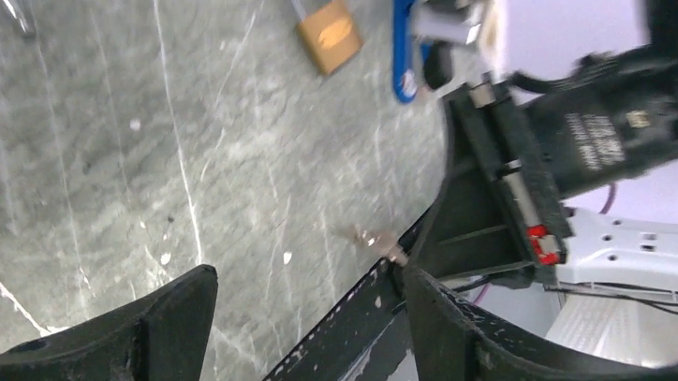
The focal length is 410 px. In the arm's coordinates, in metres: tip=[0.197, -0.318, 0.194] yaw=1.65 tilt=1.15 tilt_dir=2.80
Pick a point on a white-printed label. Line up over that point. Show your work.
White-printed label: at (601, 154)
Going straight down, the gripper lands at: (147, 266)
Offset right in the picture ≈ 0.122 m
Offset up in the picture ≈ 0.056 m
Picture right, in the arm's axes = (cos(yaw), sin(yaw)) = (cos(1.65), sin(1.65)) = (-0.079, 0.997)
Picture up, in the arm's axes = (-sin(yaw), cos(yaw)) = (-0.997, -0.079)
Move = offset right * picture right + offset up * picture up = 0.122 * (-0.079, 0.997) + 0.056 * (-0.997, -0.079) = (-0.065, 0.117) m
Target = tip + move = (0.197, -0.318) + (-0.065, 0.117) = (0.132, -0.201) m
Distance to move = sqrt((-0.065)^2 + 0.117^2) = 0.134 m
Lined up already (within 0.02 m)? 0.134 >= 0.02, so no
